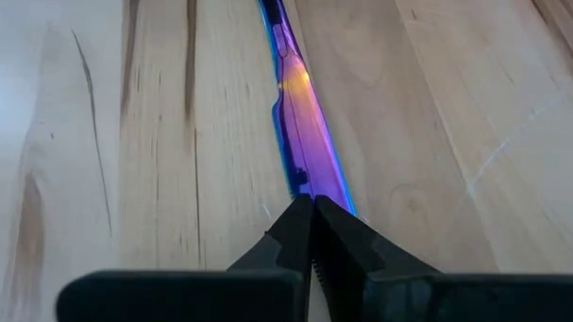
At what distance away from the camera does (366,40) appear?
127 mm

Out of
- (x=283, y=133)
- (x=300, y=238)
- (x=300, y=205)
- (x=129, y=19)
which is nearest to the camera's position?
(x=300, y=238)

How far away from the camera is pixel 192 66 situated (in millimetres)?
134

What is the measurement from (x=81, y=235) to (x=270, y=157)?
7.9 cm

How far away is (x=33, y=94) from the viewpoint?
0.461 feet

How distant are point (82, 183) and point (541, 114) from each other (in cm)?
17.7

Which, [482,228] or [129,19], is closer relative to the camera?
[482,228]

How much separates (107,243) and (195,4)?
0.369 feet

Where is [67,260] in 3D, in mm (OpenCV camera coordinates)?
(-83, 38, 116)

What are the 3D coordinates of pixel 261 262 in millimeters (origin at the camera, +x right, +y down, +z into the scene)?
(-5, 20, 62)

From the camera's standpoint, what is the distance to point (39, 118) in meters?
0.136

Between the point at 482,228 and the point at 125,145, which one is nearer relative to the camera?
the point at 482,228

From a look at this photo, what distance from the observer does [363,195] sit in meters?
0.109

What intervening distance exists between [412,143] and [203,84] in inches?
3.46

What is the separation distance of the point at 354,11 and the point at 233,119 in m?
0.070

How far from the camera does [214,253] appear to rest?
0.110m

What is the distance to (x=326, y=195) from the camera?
0.108 metres

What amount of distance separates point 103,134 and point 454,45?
0.491ft

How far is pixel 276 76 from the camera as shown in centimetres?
12.8

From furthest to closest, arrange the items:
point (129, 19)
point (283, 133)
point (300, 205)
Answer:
point (129, 19)
point (283, 133)
point (300, 205)

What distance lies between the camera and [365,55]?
0.125 metres

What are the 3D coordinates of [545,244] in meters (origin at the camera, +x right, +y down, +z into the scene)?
(0.083, 0.027, 0.098)

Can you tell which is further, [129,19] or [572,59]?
[129,19]
